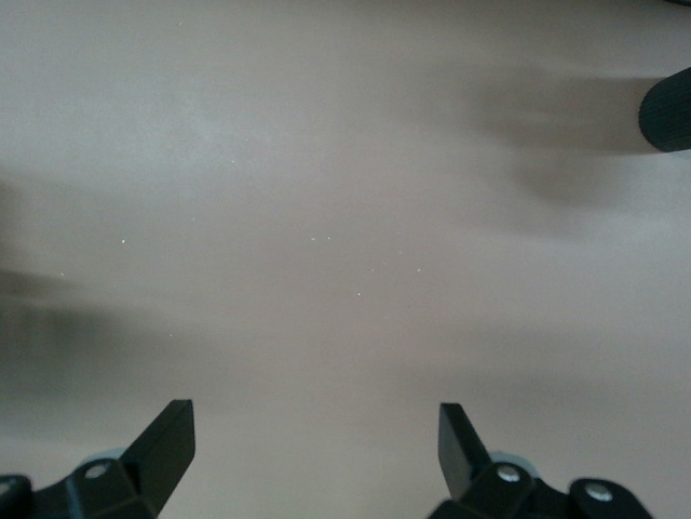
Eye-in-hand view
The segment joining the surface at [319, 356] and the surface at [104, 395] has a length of 32 cm.
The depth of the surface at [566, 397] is 59 cm.
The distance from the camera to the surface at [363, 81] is 55 cm.
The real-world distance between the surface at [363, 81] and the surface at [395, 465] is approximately 54 cm.
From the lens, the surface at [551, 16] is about 53 cm away.
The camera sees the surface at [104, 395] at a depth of 61 cm.
